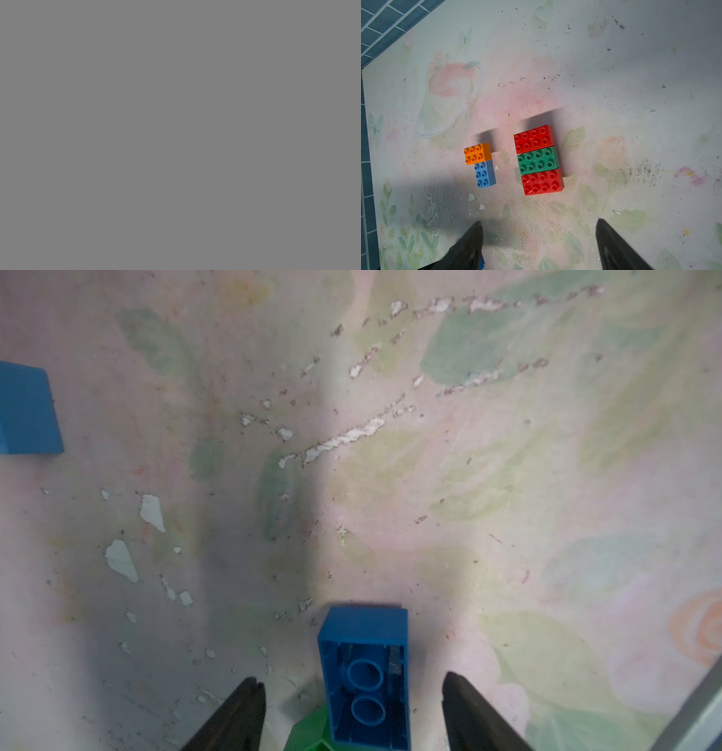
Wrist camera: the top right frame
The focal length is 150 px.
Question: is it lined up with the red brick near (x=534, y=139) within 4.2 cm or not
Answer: yes

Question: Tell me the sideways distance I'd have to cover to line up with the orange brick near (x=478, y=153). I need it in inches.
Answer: left by 4.5

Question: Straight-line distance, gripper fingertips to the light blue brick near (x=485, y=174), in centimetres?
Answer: 23.2

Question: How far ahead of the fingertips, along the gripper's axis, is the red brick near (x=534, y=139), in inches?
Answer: 6.2

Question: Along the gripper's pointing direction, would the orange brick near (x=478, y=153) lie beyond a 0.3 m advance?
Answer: no

